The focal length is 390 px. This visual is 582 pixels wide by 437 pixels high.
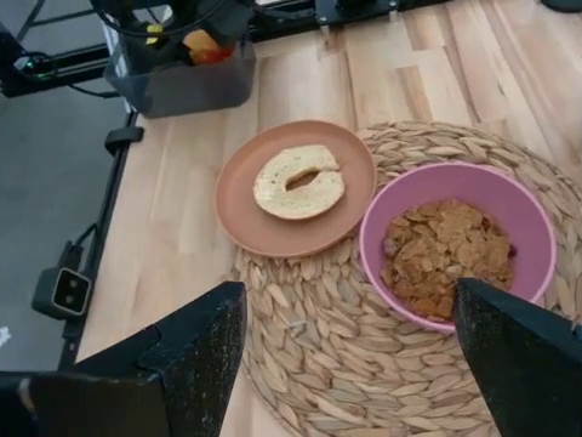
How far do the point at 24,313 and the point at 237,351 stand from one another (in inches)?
71.39

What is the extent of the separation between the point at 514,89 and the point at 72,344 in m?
0.602

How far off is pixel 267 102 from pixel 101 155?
1.644m

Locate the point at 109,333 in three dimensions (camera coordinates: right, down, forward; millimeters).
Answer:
(-197, 125, 439)

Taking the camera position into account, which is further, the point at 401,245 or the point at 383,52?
the point at 383,52

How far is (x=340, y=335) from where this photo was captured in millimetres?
372

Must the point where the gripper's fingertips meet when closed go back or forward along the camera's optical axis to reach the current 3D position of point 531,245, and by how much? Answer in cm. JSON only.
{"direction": "forward", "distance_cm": 20.5}

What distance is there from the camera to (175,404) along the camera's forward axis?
0.064 meters

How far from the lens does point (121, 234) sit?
0.510m

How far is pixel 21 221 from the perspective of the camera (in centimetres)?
184.8

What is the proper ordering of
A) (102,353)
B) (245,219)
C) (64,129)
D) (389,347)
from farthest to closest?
(64,129), (245,219), (389,347), (102,353)

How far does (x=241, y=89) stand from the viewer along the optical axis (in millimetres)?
569

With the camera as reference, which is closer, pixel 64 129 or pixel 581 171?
pixel 581 171

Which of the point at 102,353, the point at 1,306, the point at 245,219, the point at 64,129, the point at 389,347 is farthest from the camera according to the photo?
the point at 64,129

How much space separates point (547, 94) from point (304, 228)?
13.53 inches

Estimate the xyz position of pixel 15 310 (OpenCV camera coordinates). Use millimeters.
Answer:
(-1069, 357, 1582)

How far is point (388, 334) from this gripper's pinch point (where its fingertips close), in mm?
277

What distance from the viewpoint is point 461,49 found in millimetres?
535

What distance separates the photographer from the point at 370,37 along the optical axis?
0.595 metres

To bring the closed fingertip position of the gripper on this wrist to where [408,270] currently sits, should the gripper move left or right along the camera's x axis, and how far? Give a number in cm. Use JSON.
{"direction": "right", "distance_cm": 8.8}

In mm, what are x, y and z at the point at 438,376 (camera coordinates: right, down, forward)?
(129, 138, 331)

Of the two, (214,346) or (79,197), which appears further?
(79,197)

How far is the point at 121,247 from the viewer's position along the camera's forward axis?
49.9cm

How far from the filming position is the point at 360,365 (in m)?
0.352

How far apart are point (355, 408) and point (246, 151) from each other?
0.317 meters

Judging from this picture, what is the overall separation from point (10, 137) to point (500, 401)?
2682 mm

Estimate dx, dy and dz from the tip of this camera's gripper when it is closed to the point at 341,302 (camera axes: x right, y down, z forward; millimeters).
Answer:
(33, 65, 279)
